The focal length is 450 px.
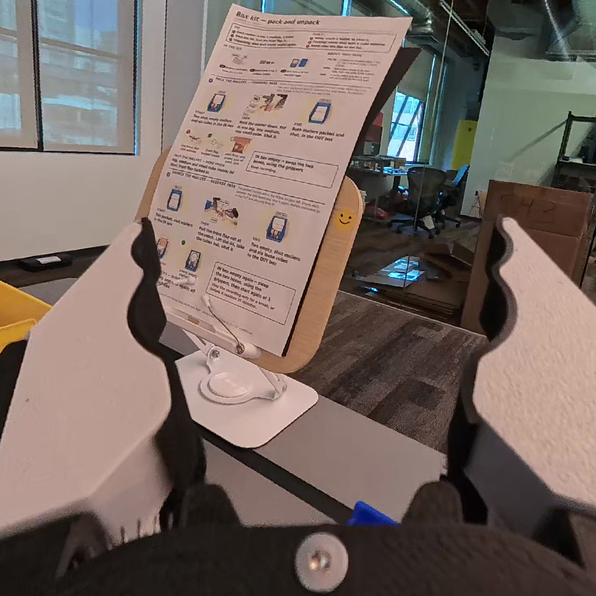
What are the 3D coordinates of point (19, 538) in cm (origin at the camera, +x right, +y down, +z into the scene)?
(-3.4, 2.9, 6.3)

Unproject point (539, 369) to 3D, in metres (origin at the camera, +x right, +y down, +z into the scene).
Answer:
(0.043, 0.012, 0.078)

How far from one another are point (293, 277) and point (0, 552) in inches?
17.60

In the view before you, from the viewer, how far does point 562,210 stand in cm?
232.4

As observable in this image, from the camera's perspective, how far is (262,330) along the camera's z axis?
0.52 metres

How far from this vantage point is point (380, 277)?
3335mm

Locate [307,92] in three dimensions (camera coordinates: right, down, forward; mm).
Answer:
(13, -261, 538)

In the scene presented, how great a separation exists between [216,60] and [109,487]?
67.9 centimetres

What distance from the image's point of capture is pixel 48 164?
10.071 feet

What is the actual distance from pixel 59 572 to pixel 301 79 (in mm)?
582

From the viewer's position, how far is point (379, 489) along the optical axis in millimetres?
535

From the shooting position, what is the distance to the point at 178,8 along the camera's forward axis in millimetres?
3265

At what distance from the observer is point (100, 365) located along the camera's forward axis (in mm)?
84

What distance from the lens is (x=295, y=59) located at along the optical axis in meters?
0.56

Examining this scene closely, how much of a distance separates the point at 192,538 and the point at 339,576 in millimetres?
17

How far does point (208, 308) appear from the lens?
561mm
